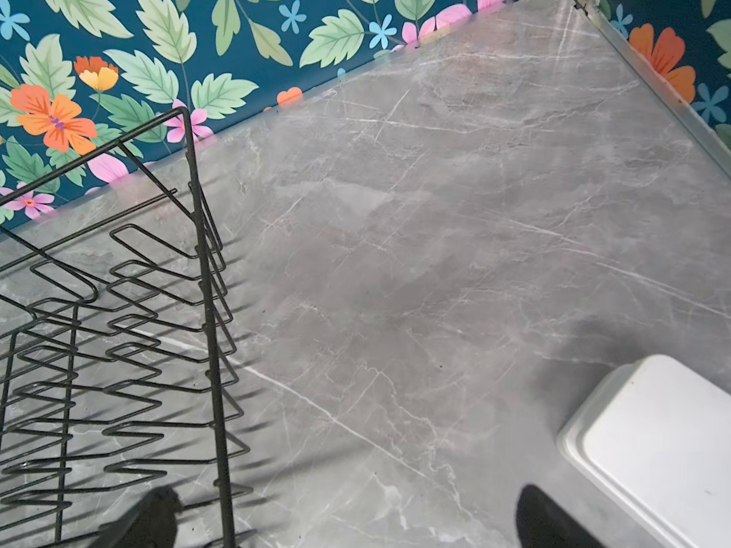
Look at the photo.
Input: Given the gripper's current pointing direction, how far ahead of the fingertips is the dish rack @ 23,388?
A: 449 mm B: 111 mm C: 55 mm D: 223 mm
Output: D
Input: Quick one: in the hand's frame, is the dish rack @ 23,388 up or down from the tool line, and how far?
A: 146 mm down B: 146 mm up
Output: A
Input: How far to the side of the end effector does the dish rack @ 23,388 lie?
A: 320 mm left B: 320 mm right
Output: A
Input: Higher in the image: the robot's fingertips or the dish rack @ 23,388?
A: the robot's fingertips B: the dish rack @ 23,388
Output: B
